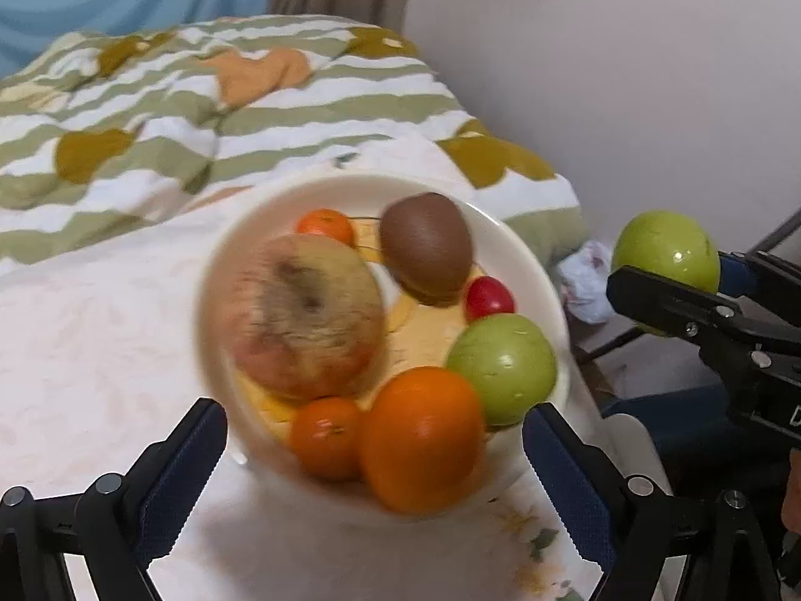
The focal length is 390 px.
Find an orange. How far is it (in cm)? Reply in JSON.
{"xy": [422, 432], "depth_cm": 12.7}
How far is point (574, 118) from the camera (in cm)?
63.5
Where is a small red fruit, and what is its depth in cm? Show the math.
Pixel: (489, 297)
Endpoints: (464, 302), (509, 291)
Span in the image = √((509 − 464)² + (302 − 291)²) = 46 px
Physical span ≈ 2.6 cm
Depth = focal length × physical span ÷ span in the image = 390 × 2.6 ÷ 46 = 22.0 cm
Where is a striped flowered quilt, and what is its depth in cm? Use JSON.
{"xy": [106, 138], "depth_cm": 46.8}
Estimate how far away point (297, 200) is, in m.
0.219
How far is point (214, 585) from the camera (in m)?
0.130
